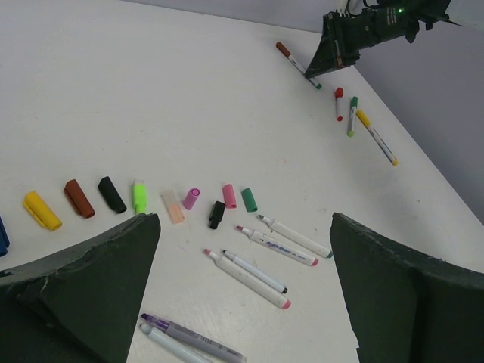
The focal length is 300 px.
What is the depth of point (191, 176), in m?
0.372
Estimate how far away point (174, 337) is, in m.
0.263
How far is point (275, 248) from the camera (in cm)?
36.0
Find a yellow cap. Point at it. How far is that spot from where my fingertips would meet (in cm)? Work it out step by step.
Where the fingertips would meet: at (242, 220), depth ≈ 14.9 cm
Yellow cap: at (34, 203), depth ≈ 27.1 cm
Ahead = object depth - fingertip depth = 27.1 - 14.9 = 12.2 cm
Right of the fingertips ≈ -19.2 cm
Down from the fingertips ≈ 0.0 cm
Straight-line distance = sqrt(ahead^2 + right^2 + down^2) = sqrt(12.2^2 + (-19.2)^2 + 0.0^2) = 22.7 cm
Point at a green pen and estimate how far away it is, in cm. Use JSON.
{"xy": [353, 107], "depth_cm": 63.4}
